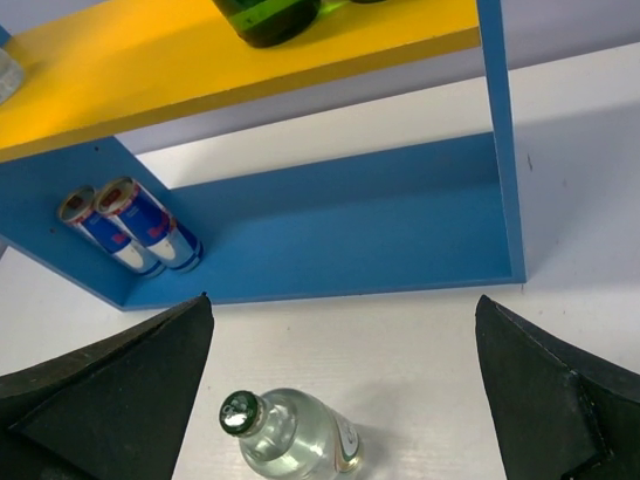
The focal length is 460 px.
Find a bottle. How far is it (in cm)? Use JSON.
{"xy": [297, 443], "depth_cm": 30.7}
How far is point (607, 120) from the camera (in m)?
0.51
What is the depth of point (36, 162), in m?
0.50
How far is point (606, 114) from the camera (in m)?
0.52
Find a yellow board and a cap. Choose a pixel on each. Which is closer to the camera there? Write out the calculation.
Yellow board: at (150, 56), depth ≈ 34.5 cm
Cap: at (240, 408), depth ≈ 28.5 cm
Depths: 28.5 < 34.5
Closer to the camera: cap
